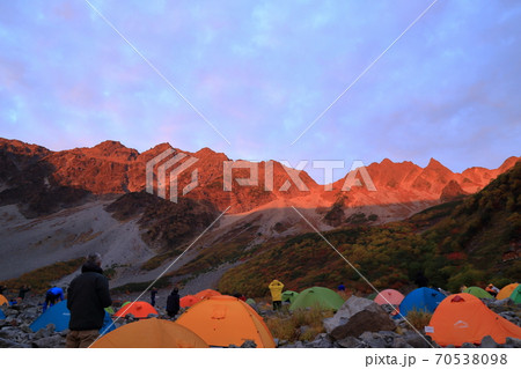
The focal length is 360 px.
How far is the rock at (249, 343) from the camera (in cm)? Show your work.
Endpoints: (239, 346), (257, 346)
Real size ~ 31.9 cm
Apparent size = 257 - 239 = 18 px
Depth = focal length * real size / apparent size = 360 * 31.9 / 18 = 638.0 cm
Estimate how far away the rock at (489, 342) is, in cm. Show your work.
Endpoints: (479, 345), (499, 345)
Real size ~ 31.7 cm
Apparent size = 499 - 479 = 20 px
Depth = focal length * real size / apparent size = 360 * 31.7 / 20 = 570.6 cm
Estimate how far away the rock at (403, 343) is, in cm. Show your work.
Endpoints: (391, 346), (412, 346)
Real size ~ 34.0 cm
Apparent size = 412 - 391 = 21 px
Depth = focal length * real size / apparent size = 360 * 34.0 / 21 = 582.9 cm
